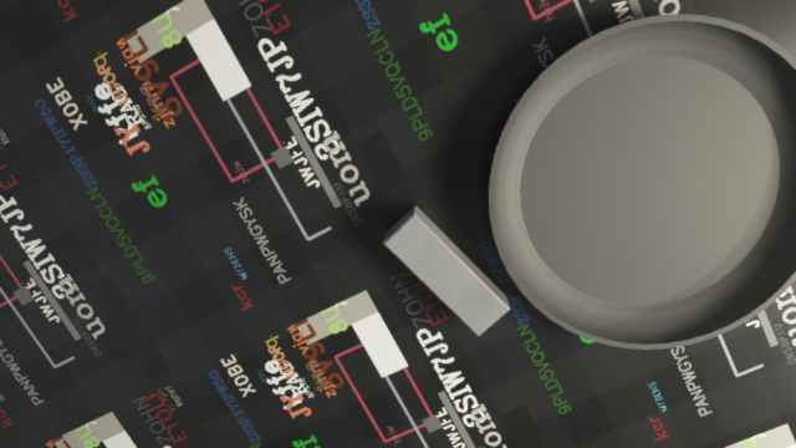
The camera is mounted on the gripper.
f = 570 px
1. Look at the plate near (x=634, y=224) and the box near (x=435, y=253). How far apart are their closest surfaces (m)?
0.009m.
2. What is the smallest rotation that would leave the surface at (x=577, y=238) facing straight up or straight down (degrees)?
0 degrees.
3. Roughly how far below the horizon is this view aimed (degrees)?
76 degrees.
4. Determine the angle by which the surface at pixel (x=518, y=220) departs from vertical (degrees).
65 degrees.
